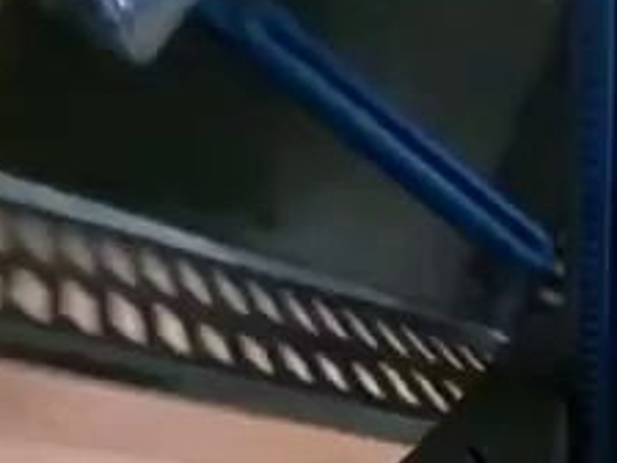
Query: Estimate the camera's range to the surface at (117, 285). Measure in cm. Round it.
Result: ~15 centimetres
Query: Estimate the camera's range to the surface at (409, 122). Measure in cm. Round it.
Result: ~19 centimetres
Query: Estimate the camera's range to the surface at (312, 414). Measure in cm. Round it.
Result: ~14 centimetres
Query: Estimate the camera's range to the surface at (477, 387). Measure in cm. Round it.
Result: ~8 centimetres
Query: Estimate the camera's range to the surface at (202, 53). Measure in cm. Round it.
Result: ~18 centimetres
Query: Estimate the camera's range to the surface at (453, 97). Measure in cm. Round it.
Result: ~19 centimetres
